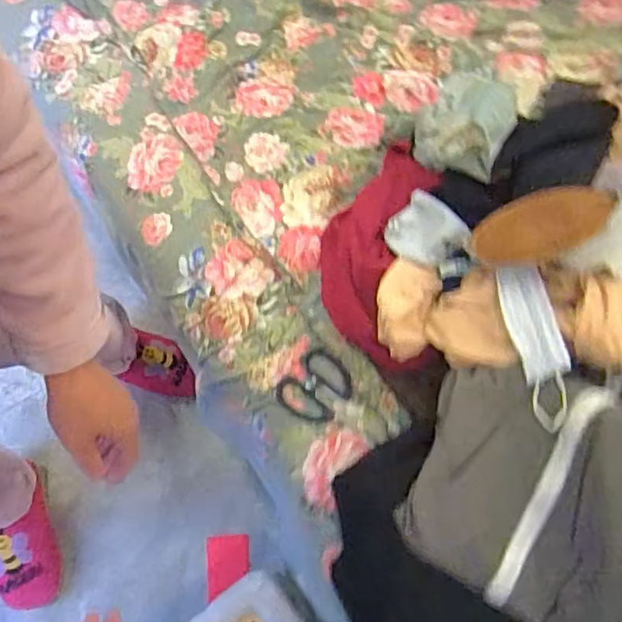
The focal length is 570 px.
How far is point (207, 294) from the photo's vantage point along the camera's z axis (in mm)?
780

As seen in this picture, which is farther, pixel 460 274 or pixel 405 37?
pixel 405 37

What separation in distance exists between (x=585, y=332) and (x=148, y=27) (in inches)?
31.84

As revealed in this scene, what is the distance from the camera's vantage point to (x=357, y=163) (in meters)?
0.838

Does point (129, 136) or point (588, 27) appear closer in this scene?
point (129, 136)

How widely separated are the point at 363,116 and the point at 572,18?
0.455 metres

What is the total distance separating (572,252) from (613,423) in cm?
15.4

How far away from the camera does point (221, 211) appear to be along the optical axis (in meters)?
0.817

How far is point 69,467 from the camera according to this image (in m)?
1.131

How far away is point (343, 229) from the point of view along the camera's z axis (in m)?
0.741

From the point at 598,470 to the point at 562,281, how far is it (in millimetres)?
170

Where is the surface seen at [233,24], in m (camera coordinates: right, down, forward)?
(-0.131, -0.486, 0.937)

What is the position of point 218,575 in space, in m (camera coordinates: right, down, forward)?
(-0.166, 0.468, 1.046)

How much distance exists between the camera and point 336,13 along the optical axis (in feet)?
3.082

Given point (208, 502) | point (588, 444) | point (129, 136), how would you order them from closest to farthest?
point (588, 444) → point (129, 136) → point (208, 502)

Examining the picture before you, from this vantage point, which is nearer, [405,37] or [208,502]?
[405,37]

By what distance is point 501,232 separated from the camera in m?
0.583

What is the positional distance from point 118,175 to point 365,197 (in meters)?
0.388

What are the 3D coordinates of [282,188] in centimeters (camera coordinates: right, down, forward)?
(-4.2, -17.7, 81.3)

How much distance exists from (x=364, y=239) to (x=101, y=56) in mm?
581

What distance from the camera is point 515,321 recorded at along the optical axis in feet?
1.896

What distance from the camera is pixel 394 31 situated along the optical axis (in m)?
0.970

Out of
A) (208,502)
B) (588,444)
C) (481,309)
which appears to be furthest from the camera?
(208,502)
